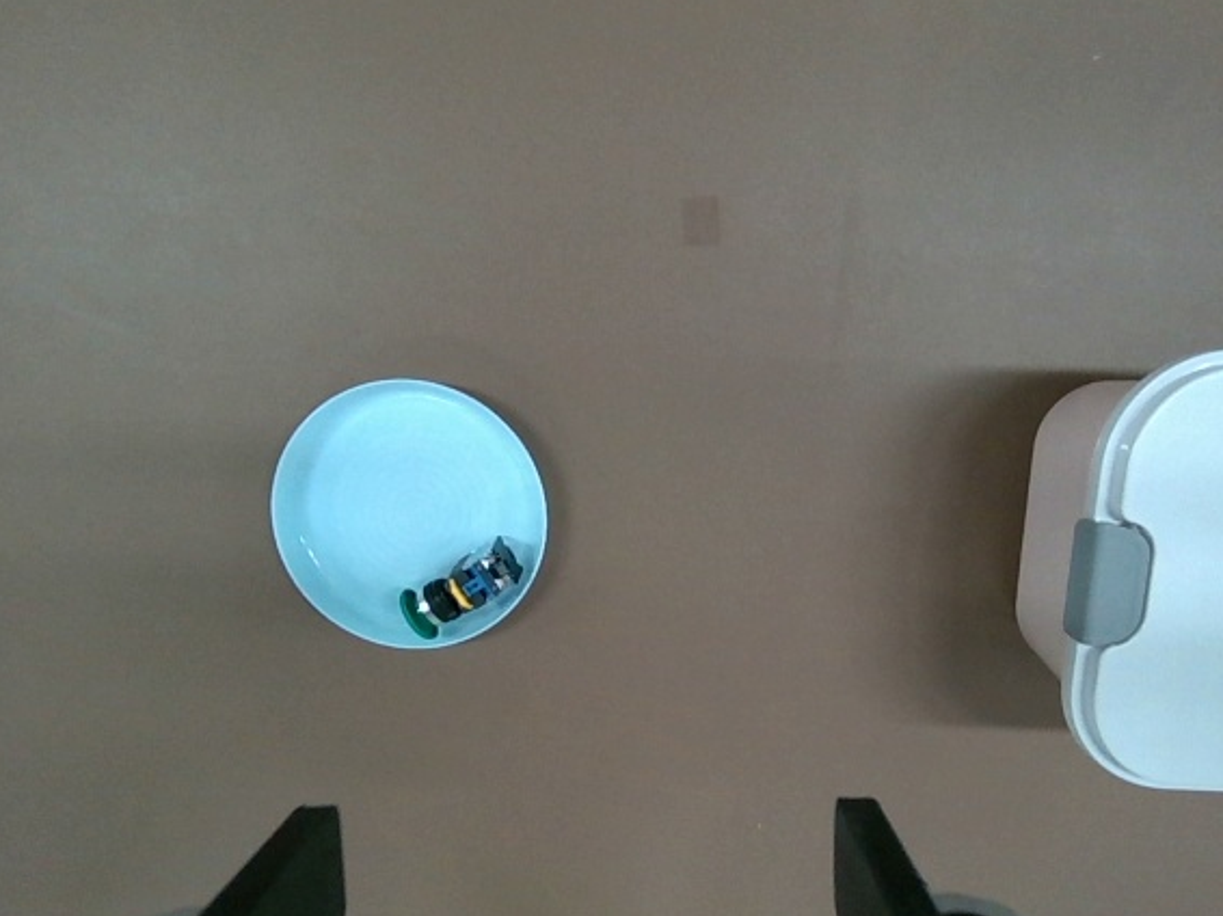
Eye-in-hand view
From this vantage point, how far off is the light blue plate? Tell me briefly. 572 millimeters.
Do you know how wide the light blue plate is? Tell me briefly. Probably around 185 millimeters.
